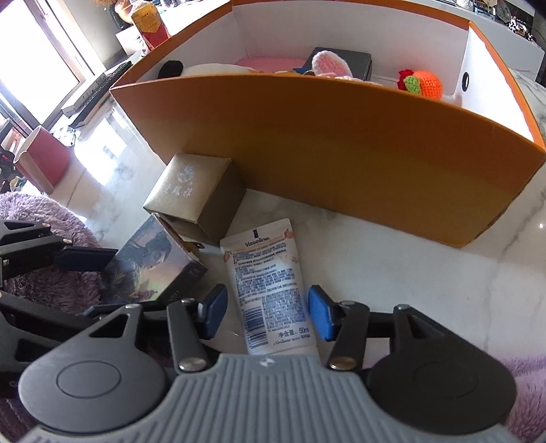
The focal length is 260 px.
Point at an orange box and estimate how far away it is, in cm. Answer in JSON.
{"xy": [435, 169], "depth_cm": 11.1}
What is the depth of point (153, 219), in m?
0.165
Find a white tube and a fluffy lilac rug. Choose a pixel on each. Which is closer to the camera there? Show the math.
White tube: at (260, 257), depth ≈ 18.1 cm
Fluffy lilac rug: at (84, 286), depth ≈ 14.7 cm
Compare the depths: 14.7 < 18.1
Closer: fluffy lilac rug
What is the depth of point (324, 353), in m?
0.150
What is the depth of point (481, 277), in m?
0.146
